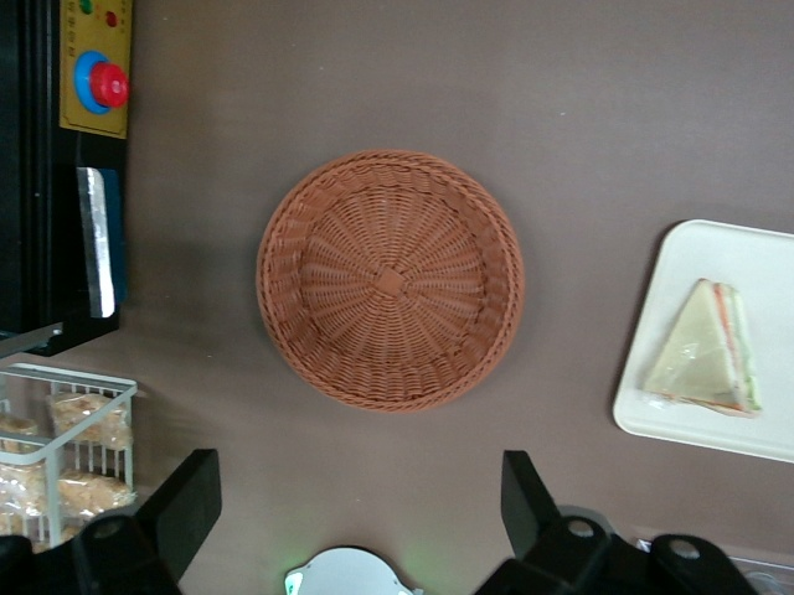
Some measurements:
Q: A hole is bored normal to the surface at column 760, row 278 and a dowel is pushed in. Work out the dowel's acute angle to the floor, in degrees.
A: 89 deg
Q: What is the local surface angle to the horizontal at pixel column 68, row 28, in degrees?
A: 90 deg
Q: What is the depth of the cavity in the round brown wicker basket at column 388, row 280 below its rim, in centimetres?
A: 4.5 centimetres
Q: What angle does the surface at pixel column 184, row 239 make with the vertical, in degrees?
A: 90 deg
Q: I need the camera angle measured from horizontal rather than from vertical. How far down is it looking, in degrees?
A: 75 deg
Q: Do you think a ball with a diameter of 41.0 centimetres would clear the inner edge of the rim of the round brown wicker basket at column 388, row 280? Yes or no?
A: no
